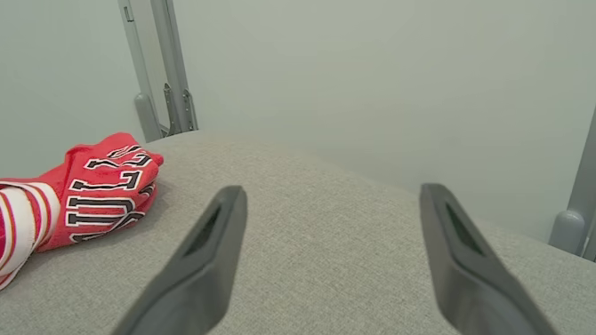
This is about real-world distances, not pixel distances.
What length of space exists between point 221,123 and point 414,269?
0.891 m

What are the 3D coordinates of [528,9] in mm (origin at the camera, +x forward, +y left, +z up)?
(562, -305, 209)

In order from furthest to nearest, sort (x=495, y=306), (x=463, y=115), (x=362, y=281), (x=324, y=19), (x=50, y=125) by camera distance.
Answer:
(x=50, y=125) → (x=324, y=19) → (x=463, y=115) → (x=362, y=281) → (x=495, y=306)

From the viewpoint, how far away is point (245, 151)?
582mm

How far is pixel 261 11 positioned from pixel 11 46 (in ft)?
1.723

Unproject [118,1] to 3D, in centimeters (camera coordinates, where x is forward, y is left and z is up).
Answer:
(104.7, 42.0, 39.2)

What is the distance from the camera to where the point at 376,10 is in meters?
0.725

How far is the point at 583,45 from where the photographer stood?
0.534 metres

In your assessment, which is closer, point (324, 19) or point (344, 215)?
point (344, 215)

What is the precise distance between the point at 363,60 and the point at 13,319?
2.075 feet

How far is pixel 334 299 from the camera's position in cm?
32.8

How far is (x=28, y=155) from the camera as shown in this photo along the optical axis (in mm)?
1018

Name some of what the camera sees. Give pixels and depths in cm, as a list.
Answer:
- garment (40, 213): 39.8 cm

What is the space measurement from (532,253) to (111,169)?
1.303ft

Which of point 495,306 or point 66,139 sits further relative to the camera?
point 66,139

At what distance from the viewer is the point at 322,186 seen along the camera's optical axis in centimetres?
48.7

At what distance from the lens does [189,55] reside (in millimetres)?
1169

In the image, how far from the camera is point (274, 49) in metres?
0.936
